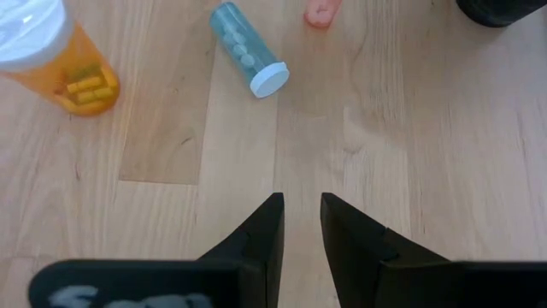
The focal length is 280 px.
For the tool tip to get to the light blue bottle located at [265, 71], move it 0.6 inches left, 1.8 inches up and 3.1 inches forward.
